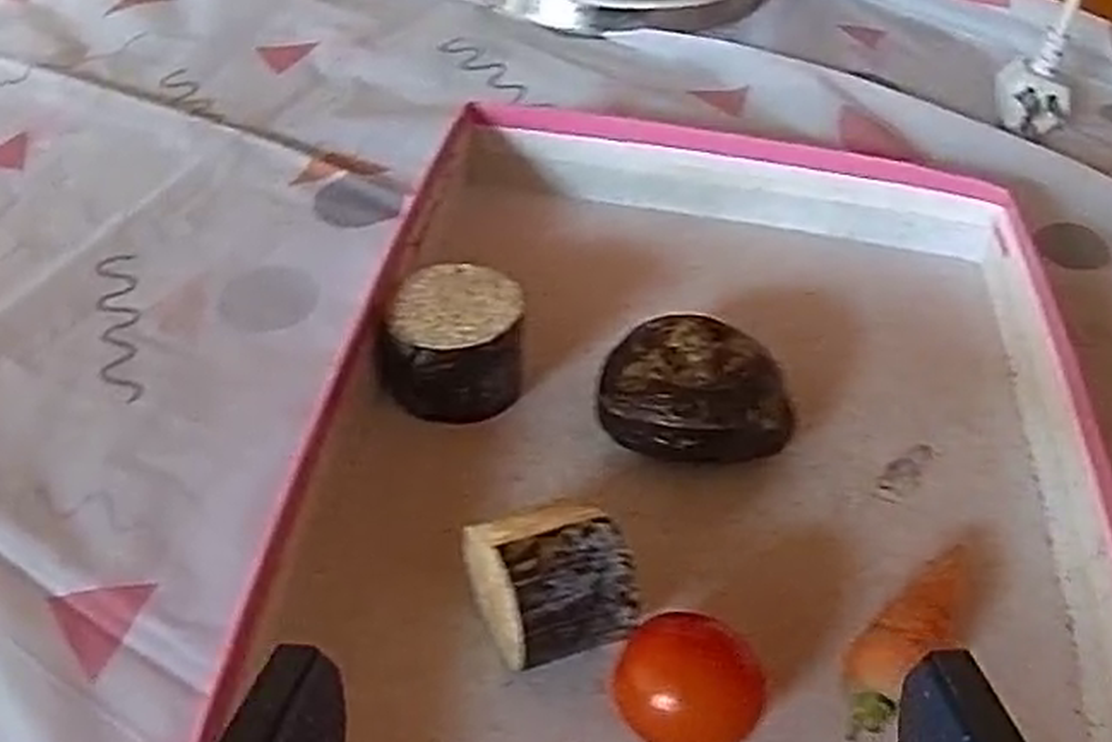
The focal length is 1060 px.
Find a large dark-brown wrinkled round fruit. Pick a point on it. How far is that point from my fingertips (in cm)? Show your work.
Where the fingertips would meet: pixel (614, 658), depth ≈ 13.1 cm
Large dark-brown wrinkled round fruit: pixel (689, 386), depth ≈ 25.4 cm
Ahead = object depth - fingertip depth = 25.4 - 13.1 = 12.3 cm
Right of the fingertips ≈ 1.8 cm
Down from the fingertips ≈ -3.4 cm
Straight-line distance = sqrt(ahead^2 + right^2 + down^2) = sqrt(12.3^2 + 1.8^2 + (-3.4)^2) = 12.9 cm
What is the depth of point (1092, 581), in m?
0.237
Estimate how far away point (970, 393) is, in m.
0.300
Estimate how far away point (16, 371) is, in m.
0.267
